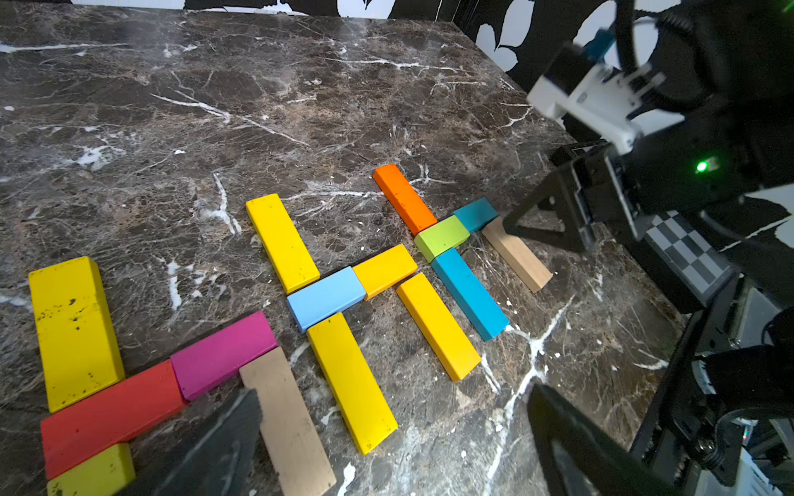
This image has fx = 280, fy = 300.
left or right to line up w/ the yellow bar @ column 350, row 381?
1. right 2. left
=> 2.
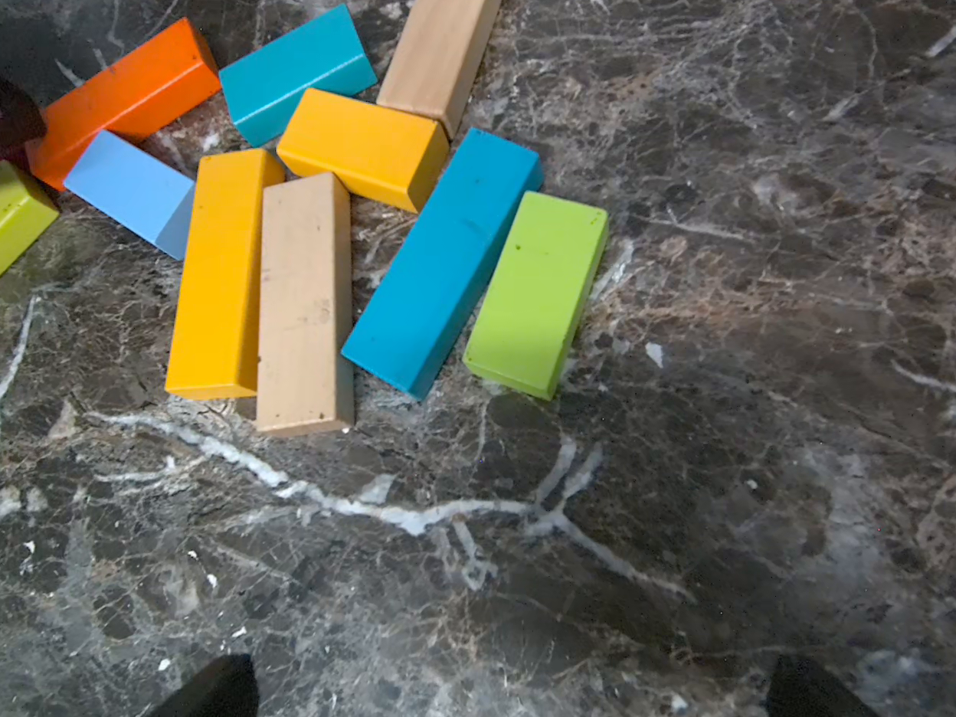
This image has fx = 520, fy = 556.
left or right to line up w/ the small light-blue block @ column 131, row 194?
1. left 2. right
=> 1.
